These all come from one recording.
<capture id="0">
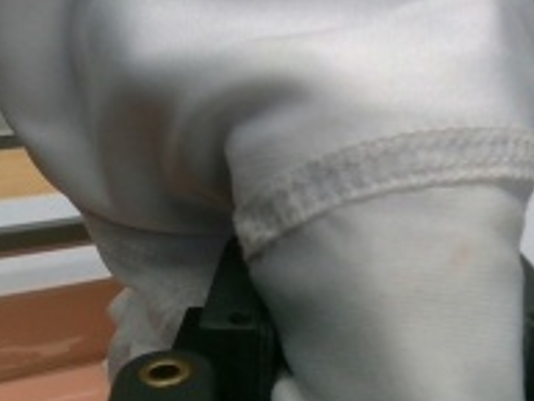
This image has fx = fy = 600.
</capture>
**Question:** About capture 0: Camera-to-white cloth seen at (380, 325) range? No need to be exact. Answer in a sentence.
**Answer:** Seen from the camera, the white cloth seen at (380, 325) lies at a depth of 7 centimeters.

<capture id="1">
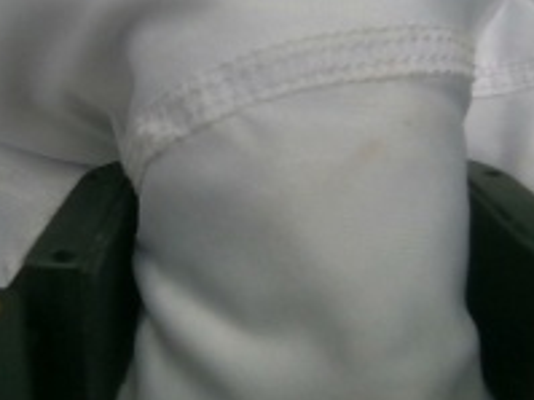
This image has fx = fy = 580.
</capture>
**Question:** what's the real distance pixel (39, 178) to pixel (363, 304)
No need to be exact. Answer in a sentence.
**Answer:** distance from pixel (39, 178) to pixel (363, 304) is roughly 6 centimeters

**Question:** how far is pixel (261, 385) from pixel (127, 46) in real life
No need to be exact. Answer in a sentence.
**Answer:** The straight-line distance between pixel (127, 46) and pixel (261, 385) is 4 centimeters.

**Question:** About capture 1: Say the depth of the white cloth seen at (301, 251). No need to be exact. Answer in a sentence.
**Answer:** Measured from the camera, the white cloth seen at (301, 251) is 6 centimeters away.

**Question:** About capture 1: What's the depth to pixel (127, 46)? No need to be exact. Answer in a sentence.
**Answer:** The camera is separated from pixel (127, 46) by 7 centimeters.

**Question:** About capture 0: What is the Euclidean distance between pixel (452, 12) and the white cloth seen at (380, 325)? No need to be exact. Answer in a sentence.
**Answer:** Pixel (452, 12) and the white cloth seen at (380, 325) sit about 4 centimeters from each other.

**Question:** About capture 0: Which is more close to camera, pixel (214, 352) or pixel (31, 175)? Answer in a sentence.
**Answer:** Weighing pixel (214, 352) against pixel (31, 175) for camera distance, the nearer is pixel (214, 352).

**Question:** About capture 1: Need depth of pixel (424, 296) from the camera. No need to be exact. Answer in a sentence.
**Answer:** Seen from the camera, pixel (424, 296) lies at a depth of 6 centimeters.

